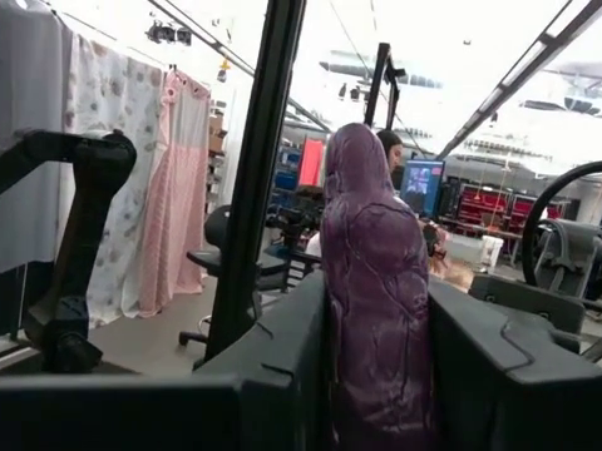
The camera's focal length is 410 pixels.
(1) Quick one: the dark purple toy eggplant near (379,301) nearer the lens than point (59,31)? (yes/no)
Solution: yes
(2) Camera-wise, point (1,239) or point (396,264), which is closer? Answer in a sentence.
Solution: Point (396,264) is closest.
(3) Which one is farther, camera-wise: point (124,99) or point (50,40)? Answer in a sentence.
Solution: Point (124,99) is more distant.
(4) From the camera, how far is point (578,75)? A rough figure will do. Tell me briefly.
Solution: Estimated at 4.2 m.
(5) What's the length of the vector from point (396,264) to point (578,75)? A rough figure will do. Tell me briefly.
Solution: Approximately 5.3 m.
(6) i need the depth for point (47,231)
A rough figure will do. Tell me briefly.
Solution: 2.4 m from the camera.
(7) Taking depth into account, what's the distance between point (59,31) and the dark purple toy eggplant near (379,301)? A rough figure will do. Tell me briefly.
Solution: roughly 2.6 m
